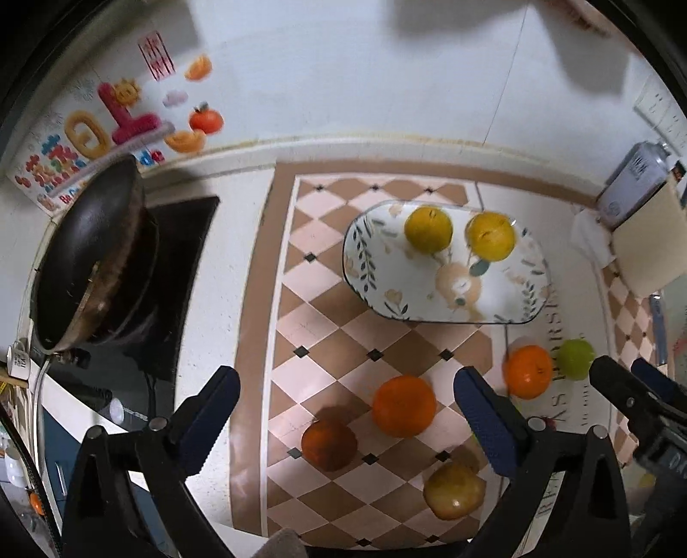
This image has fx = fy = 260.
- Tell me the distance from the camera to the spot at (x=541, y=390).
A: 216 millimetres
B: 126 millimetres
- A
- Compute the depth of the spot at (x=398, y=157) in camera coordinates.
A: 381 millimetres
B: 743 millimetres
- A
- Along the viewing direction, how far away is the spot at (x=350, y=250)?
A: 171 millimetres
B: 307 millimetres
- B
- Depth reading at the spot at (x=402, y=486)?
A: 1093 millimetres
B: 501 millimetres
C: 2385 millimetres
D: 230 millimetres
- D
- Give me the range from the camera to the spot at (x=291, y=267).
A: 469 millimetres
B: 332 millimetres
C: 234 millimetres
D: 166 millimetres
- B
